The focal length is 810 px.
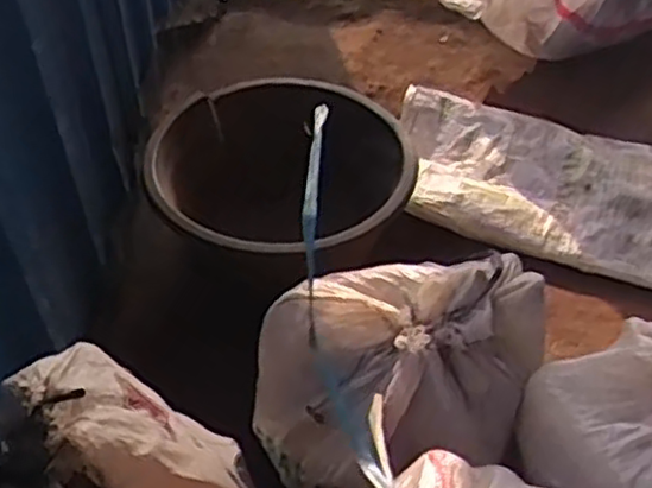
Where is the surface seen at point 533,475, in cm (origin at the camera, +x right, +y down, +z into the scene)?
(22.0, 24.5, 85.4)

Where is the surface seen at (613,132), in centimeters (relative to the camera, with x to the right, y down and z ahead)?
(67.5, -26.2, 189.3)

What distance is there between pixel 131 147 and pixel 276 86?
1.027 ft

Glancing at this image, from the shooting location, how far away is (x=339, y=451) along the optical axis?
89.3 cm

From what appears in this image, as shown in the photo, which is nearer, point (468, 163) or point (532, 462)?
point (532, 462)

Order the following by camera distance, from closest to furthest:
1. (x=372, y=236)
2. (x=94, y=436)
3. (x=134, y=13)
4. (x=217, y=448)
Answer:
(x=94, y=436)
(x=217, y=448)
(x=372, y=236)
(x=134, y=13)

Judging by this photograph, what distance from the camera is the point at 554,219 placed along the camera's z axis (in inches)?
63.25

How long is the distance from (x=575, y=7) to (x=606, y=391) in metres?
1.139

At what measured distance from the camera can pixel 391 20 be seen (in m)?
2.022

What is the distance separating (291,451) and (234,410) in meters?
0.559

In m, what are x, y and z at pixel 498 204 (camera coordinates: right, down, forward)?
(0.344, -0.078, 1.613)

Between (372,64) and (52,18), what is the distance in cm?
97.1

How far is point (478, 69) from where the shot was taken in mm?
1924

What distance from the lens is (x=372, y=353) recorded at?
894mm

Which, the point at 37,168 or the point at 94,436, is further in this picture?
the point at 37,168

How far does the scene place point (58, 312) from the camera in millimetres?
1146

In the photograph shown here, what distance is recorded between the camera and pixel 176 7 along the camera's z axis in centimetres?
200.4

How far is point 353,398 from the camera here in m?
0.868

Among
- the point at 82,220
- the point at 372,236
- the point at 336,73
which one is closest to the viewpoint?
the point at 82,220

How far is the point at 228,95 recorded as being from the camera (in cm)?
160.9

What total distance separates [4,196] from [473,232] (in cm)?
94.1

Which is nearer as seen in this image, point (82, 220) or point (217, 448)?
point (217, 448)

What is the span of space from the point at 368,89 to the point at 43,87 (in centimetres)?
93.2
